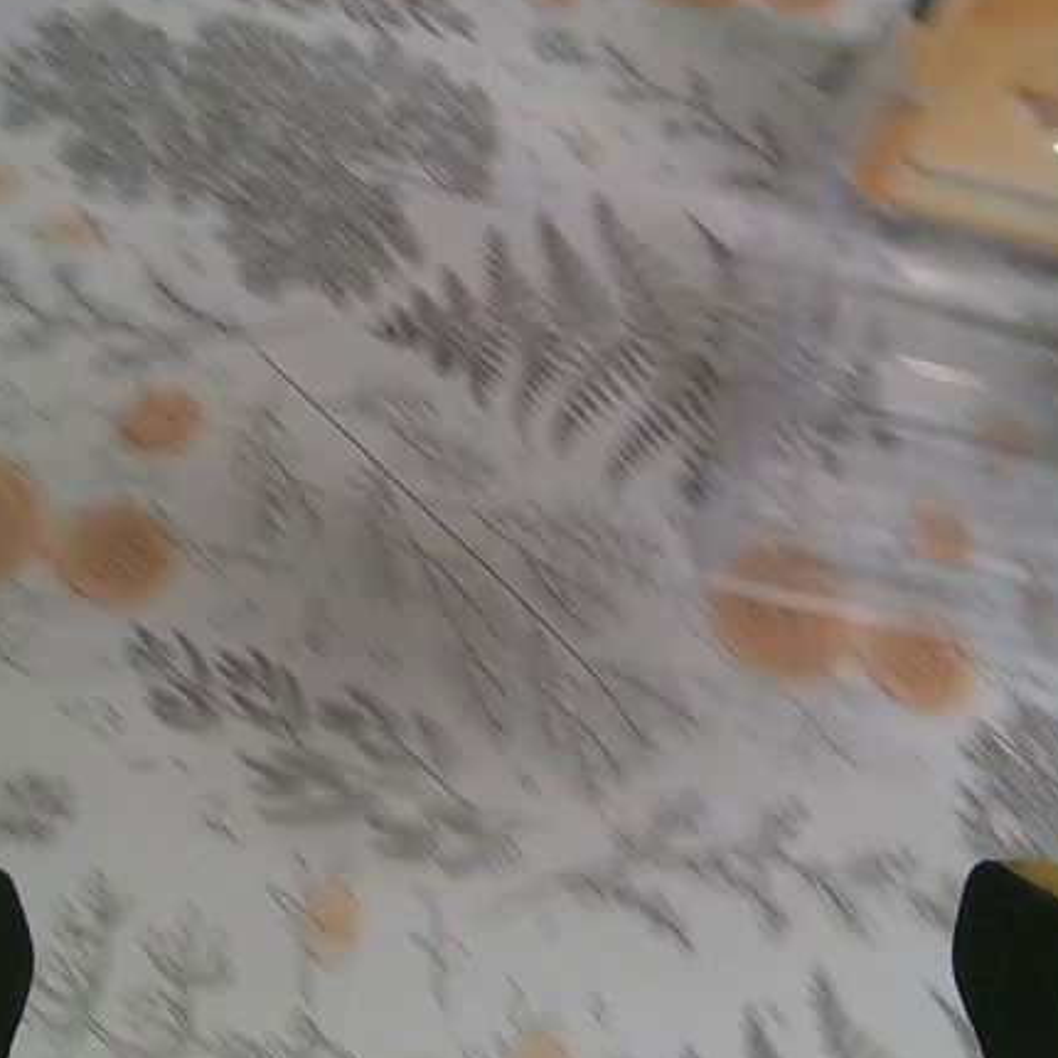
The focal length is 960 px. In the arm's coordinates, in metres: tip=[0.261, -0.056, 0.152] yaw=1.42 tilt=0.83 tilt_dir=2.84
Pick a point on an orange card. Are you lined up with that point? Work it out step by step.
Orange card: at (1054, 116)
Going straight down, the gripper lands at: (394, 921)
Gap right in the image ~ 0.133 m
Gap up in the image ~ 0.160 m
Image right, in the arm's axes = (cos(yaw), sin(yaw)) = (cos(1.42), sin(1.42)) = (0.150, 0.989)
Image up, in the arm's axes = (-sin(yaw), cos(yaw)) = (-0.989, 0.150)
Move = gap right * image right + gap up * image up = 0.133 * (0.150, 0.989) + 0.160 * (-0.989, 0.150) = (-0.138, 0.156) m
Target = tip + move = (0.261, -0.056) + (-0.138, 0.156) = (0.123, 0.100) m
Distance to move = sqrt((-0.138)**2 + 0.156**2) = 0.208 m
Lined up (within 0.02 m)? 0.208 >= 0.02, so no
